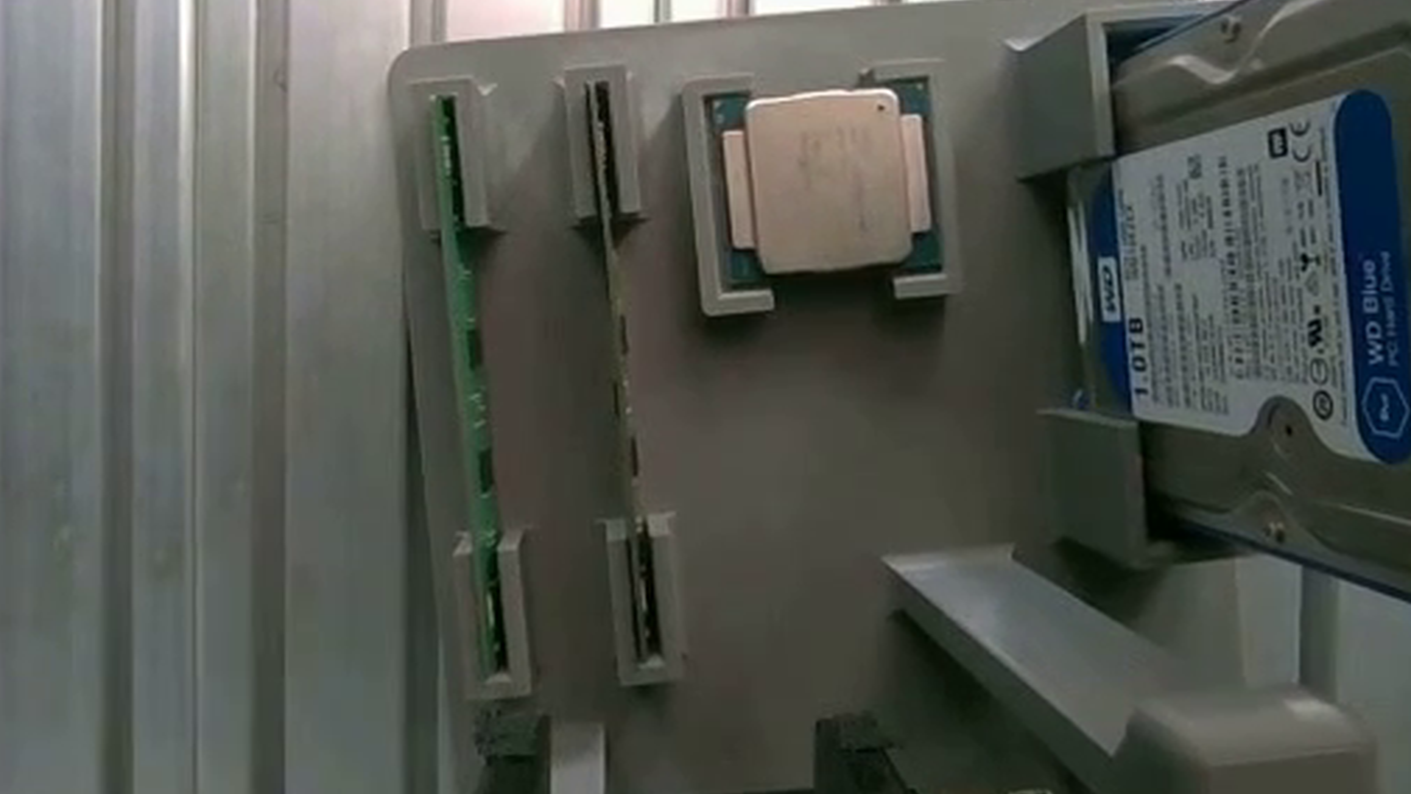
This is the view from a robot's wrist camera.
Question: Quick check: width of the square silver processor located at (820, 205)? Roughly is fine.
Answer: 2 in

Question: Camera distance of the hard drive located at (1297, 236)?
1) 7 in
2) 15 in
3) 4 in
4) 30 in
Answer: 1)

